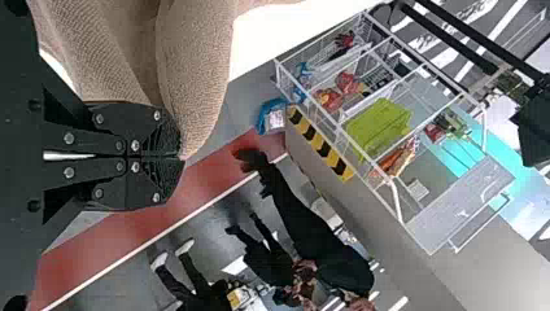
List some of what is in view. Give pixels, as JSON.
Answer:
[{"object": "towel", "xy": [195, 71]}]

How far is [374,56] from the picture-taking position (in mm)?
2078

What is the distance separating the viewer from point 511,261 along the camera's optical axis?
1.84m

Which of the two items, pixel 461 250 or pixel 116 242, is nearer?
pixel 461 250

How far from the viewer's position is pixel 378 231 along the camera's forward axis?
7.328ft

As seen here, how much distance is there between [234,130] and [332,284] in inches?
58.42

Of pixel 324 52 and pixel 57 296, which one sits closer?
pixel 324 52

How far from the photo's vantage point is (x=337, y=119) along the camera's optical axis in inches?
83.19

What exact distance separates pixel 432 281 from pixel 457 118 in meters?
1.14

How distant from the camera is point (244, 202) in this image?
3.70 meters

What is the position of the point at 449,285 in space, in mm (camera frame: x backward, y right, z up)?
(-1798, 1097, -848)

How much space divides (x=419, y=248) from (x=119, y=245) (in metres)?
2.45

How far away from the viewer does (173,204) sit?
2.50 m

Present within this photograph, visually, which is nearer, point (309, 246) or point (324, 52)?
point (324, 52)

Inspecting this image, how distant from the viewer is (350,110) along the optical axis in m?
2.04

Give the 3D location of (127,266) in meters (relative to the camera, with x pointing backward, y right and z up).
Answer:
(-2.916, -1.580, -1.170)

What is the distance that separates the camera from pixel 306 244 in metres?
2.42

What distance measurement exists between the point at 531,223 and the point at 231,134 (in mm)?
2294
